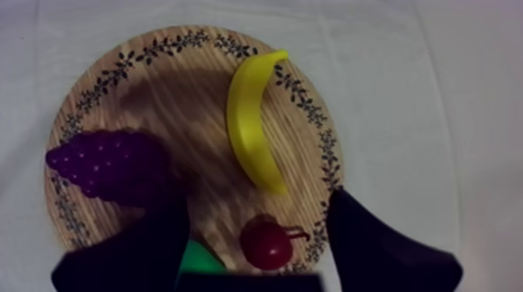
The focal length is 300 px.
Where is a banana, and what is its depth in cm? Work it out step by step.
Pixel: (249, 143)
Edge pixels: (256, 185), (257, 55)
Size in the image = √((257 - 256)² + (185 - 55)²) = 130 px
True size ≈ 12.6 cm
Depth = focal length × true size / size in the image = 300 × 12.6 / 130 = 29.1 cm
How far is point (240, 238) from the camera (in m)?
0.29
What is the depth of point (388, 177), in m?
0.37
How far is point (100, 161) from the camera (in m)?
0.21
